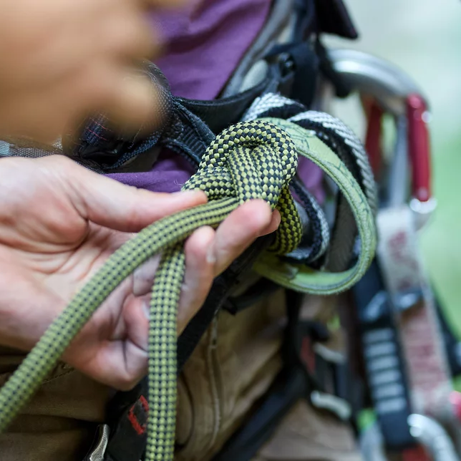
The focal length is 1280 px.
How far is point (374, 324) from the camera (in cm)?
83.4
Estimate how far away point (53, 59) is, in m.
0.42
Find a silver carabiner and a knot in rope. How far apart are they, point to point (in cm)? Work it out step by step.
Silver carabiner: at (406, 123), depth ≈ 82.5 cm
Knot in rope: at (253, 173), depth ≈ 58.1 cm
Offset across the image ≈ 13.2 cm
Depth offset = 82.5 - 58.1 = 24.4 cm
Distance = √(offset across the image² + depth offset²) = √(13.2² + 24.4²) = 27.7 cm
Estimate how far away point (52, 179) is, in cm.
58.1
